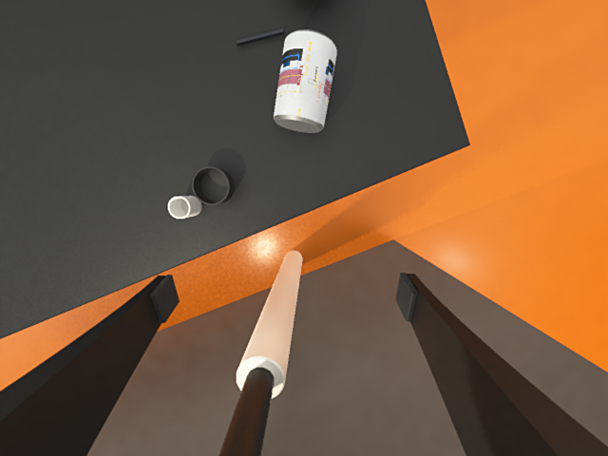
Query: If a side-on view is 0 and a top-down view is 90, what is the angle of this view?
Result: 81°
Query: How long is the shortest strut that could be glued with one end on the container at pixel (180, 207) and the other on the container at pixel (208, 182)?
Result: 1cm
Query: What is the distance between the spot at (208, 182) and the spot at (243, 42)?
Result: 22cm
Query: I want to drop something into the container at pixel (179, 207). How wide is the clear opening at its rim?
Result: 3cm
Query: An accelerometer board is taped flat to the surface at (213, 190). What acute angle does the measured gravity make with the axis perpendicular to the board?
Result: 0°
